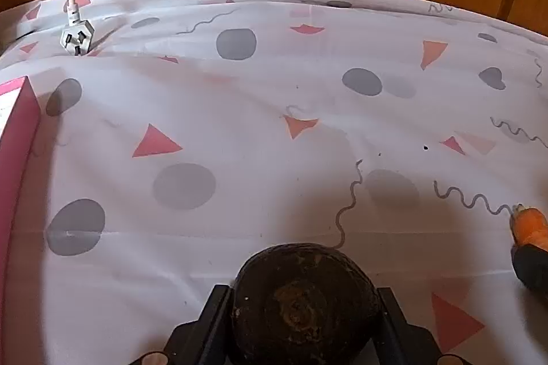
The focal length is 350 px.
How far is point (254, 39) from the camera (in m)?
0.242
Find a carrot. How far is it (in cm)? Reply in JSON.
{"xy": [531, 227], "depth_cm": 14.9}
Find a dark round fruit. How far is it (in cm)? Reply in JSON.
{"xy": [305, 310], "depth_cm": 9.9}
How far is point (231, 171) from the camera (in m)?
0.168
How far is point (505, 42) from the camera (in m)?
0.358
